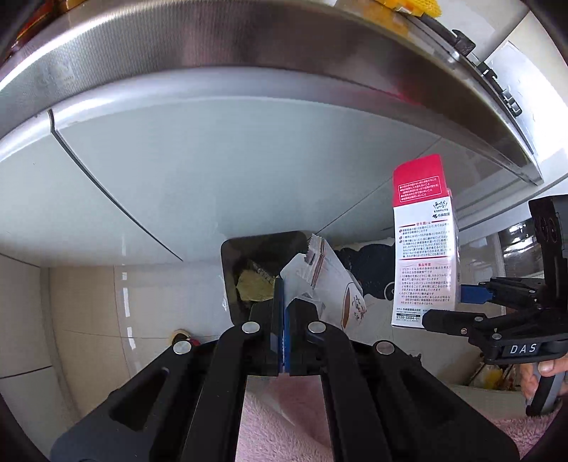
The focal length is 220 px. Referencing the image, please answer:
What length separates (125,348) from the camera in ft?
1.927

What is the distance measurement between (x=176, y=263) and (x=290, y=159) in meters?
0.699

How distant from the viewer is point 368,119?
0.160 metres

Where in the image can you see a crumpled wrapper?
(327, 281)

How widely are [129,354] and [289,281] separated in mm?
888

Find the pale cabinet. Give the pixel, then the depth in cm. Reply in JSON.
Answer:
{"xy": [178, 171], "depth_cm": 19.6}

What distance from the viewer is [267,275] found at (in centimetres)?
62.3

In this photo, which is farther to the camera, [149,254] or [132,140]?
[149,254]

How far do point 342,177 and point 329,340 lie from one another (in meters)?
0.233

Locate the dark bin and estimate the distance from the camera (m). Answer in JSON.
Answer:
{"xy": [256, 270], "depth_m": 0.623}

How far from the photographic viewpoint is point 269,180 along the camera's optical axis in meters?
0.254

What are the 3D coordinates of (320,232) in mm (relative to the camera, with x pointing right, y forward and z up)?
(93, 561, -9)

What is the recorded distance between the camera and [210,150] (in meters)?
0.176

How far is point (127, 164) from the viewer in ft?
0.531

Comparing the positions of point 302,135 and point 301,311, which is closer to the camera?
point 301,311

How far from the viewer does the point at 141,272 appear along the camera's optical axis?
0.694m

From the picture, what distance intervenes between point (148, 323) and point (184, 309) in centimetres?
16.3

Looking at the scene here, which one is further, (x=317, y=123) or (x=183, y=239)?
(x=183, y=239)

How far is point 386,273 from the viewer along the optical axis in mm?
949

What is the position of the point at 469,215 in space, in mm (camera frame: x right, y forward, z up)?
(842, 725, 60)
